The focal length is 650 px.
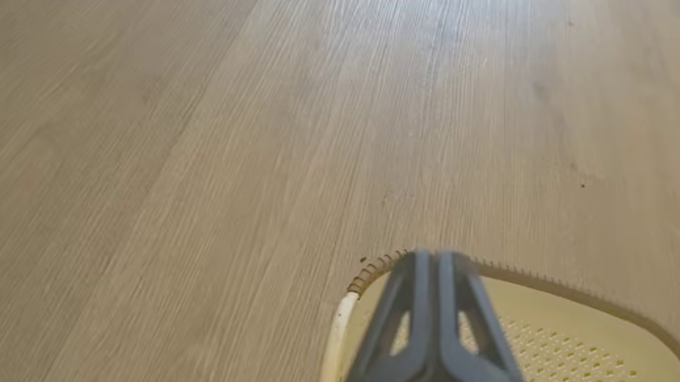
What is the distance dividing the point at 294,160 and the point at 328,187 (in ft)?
0.17

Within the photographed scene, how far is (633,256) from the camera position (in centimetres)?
76.4

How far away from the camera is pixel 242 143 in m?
0.75

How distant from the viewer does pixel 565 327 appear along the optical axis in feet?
1.69

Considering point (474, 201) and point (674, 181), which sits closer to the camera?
point (474, 201)

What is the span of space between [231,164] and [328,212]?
0.12 m

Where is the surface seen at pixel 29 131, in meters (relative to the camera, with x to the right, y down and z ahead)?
(-0.306, -0.059, 0.696)

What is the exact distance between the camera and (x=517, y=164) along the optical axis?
2.722 ft

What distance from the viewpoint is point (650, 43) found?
1.15 meters

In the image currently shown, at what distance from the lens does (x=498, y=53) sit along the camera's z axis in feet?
3.28

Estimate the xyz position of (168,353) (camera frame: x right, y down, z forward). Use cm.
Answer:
(-14.2, 13.7, 56.9)

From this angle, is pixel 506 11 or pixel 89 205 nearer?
pixel 89 205

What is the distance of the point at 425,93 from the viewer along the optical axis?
0.88 m

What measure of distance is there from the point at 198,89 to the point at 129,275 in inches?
10.32

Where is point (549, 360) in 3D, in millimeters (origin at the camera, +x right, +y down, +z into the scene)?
(182, 150, 542)

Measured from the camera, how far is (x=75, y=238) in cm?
62.7

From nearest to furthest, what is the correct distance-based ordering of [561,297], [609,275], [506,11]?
[561,297] → [609,275] → [506,11]

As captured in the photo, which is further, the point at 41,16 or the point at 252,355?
the point at 41,16

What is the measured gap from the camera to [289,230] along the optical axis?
682mm

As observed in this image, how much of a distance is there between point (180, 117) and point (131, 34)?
0.15 m

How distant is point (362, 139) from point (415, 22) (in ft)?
0.98

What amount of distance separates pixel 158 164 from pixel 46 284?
0.17 metres

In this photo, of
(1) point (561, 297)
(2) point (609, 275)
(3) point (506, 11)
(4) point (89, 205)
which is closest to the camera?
(1) point (561, 297)
